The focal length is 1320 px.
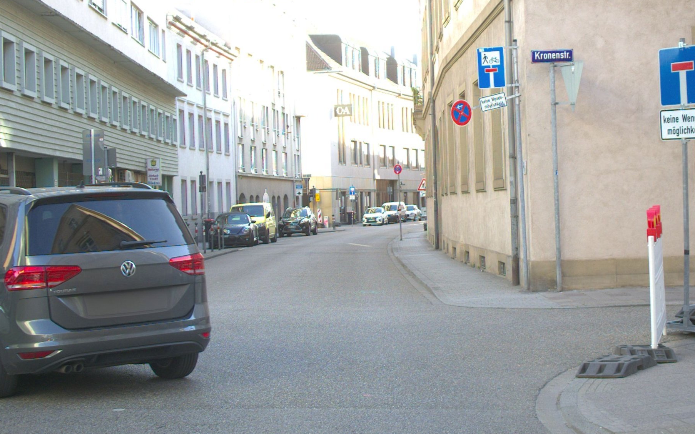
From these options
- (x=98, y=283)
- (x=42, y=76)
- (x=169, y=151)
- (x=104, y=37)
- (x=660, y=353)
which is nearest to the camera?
(x=98, y=283)

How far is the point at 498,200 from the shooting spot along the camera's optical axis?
85.0 ft

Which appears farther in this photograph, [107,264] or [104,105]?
[104,105]

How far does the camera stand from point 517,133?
22.8m

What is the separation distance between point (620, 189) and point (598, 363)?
8.68m

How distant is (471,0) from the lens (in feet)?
95.7

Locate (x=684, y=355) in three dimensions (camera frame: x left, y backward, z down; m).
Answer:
(-3.15, -12.30, 1.28)

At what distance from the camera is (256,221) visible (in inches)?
2150

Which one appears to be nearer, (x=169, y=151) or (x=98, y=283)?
(x=98, y=283)

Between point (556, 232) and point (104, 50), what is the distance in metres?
21.8

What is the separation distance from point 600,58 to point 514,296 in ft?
12.8

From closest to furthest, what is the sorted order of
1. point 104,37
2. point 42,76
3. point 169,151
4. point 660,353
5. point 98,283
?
point 98,283, point 660,353, point 42,76, point 104,37, point 169,151

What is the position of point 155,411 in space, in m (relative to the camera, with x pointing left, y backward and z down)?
(1.37, -9.40, 1.38)

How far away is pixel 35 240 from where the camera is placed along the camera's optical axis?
9583 millimetres

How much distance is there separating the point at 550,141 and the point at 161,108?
3058 cm

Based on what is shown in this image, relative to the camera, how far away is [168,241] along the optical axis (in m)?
9.92

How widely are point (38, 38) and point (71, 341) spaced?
74.3 feet

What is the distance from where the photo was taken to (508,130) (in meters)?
24.4

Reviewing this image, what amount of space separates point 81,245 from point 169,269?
75cm

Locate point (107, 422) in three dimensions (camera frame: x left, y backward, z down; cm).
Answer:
(161, -885, 137)

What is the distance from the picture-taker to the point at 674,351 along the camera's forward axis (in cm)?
1165

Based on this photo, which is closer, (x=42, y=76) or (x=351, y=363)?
(x=351, y=363)

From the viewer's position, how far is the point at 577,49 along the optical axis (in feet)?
66.6
